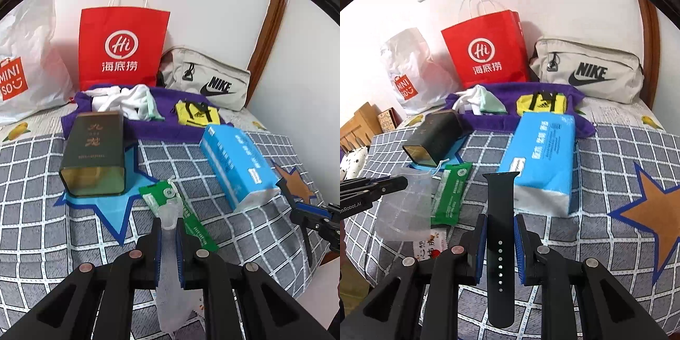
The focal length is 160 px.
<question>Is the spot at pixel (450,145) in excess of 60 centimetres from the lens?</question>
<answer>No</answer>
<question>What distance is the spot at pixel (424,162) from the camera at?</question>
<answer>30.1 centimetres</answer>
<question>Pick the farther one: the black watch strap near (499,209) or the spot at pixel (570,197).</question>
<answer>The spot at pixel (570,197)</answer>
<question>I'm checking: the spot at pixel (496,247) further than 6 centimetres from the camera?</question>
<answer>Yes</answer>
